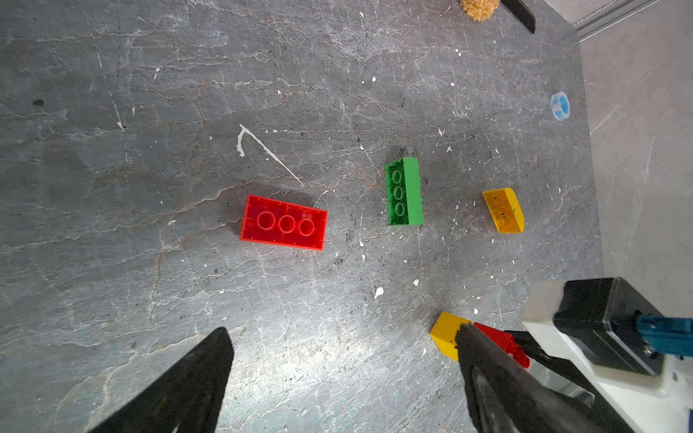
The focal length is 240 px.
Lengthwise, the lego at x=278, y=223 comes in at around 63 millimetres.
From the look of it, the square yellow brick at x=448, y=323 is 268 millimetres from the camera.
In this image, the depth of the lego at x=278, y=223 is roughly 186 millimetres.
The actual distance between the square yellow brick at x=448, y=323 and the green brick at x=405, y=208 is close to 134 millimetres.
